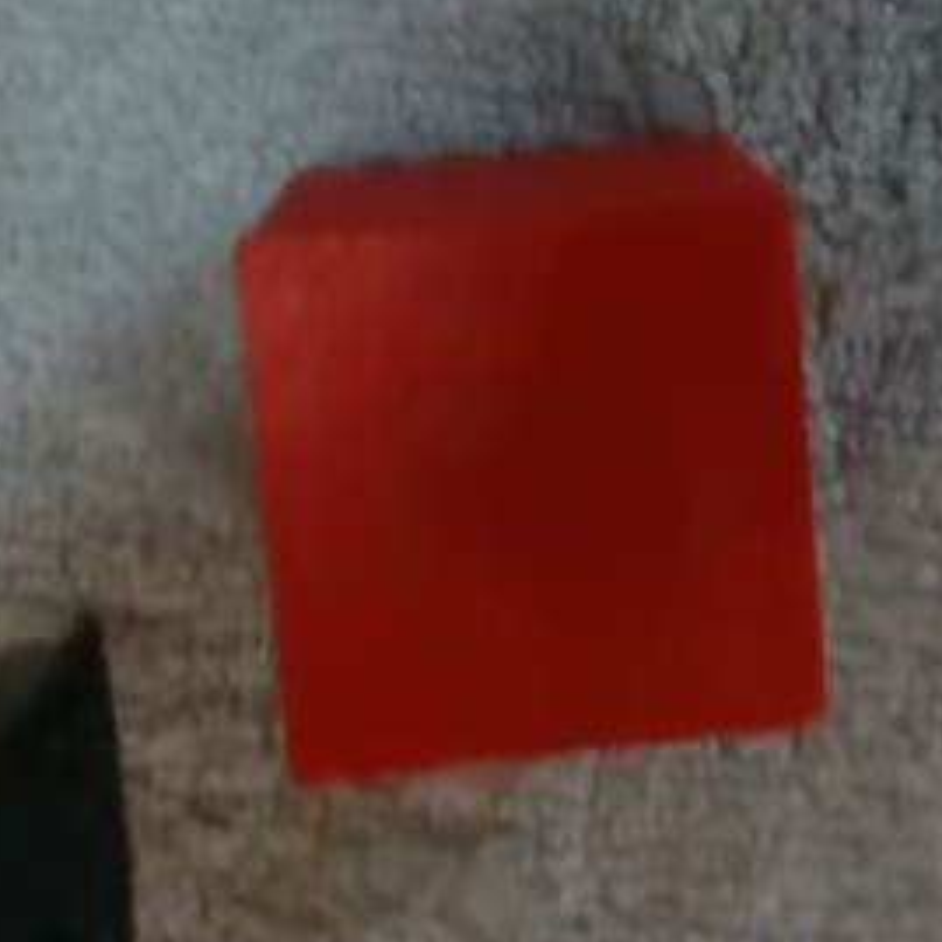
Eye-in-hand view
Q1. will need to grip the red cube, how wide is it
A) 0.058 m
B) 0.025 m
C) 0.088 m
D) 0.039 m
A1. D) 0.039 m

